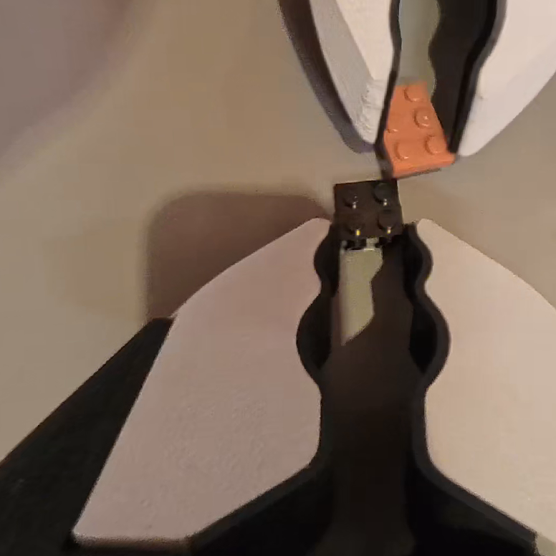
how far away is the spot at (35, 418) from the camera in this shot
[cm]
I'd say 14.7 centimetres.
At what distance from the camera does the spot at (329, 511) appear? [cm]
Maybe 7.7 centimetres.
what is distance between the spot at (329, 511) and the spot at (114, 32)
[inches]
It comes to 5.5 inches.
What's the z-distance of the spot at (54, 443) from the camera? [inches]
The camera is 3.2 inches from the spot at (54, 443).
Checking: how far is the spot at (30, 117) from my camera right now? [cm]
The depth is 16.1 centimetres.
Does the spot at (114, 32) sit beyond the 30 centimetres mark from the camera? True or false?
False
